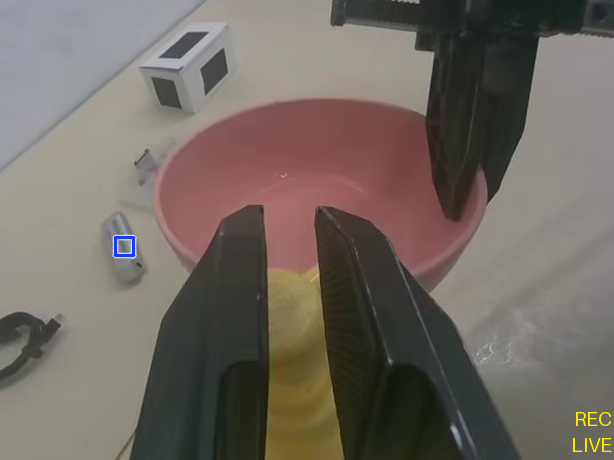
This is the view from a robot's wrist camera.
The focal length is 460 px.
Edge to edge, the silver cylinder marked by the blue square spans 2.8cm.
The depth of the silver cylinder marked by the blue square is 38.3cm.
